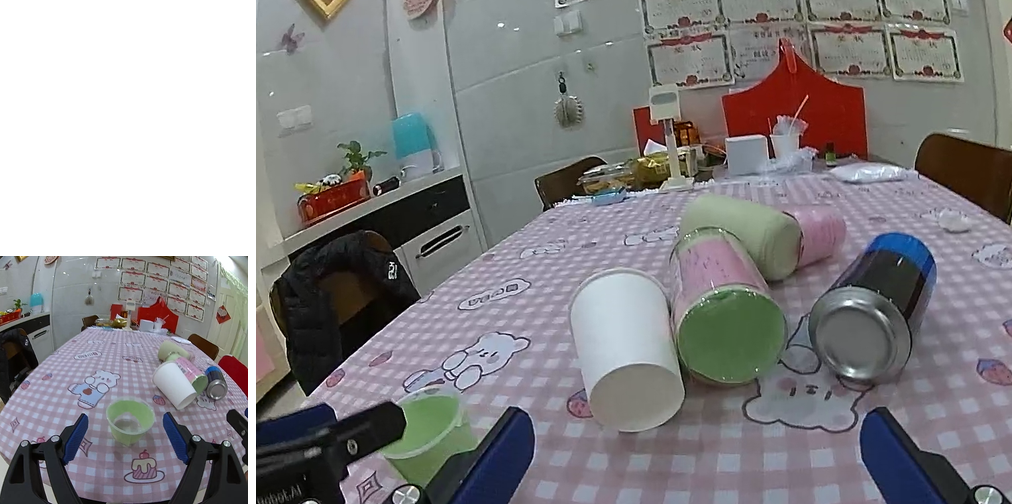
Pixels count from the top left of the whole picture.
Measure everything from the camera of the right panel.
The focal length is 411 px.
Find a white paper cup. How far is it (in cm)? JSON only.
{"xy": [628, 351], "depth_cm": 20.7}
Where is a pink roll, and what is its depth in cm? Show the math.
Position in the image: (821, 234)
Edges: (813, 207), (824, 260)
Size in the image = √((824 − 813)² + (260 − 207)²) = 54 px
Real size ≈ 5.3 cm
Distance = focal length × real size ÷ size in the image = 411 × 5.3 ÷ 54 = 40.3 cm
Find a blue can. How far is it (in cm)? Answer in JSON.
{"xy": [881, 308], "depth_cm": 20.2}
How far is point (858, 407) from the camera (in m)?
0.217
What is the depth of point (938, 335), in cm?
26.0
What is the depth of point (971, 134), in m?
1.124
